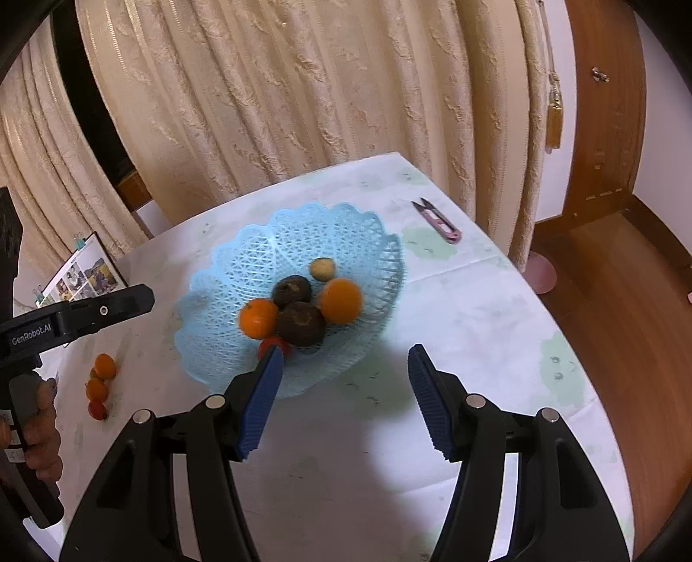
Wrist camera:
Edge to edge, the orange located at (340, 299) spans 1.4 in.
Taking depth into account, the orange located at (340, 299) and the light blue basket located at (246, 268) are 5.3 in apart.
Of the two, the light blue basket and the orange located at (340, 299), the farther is the light blue basket.
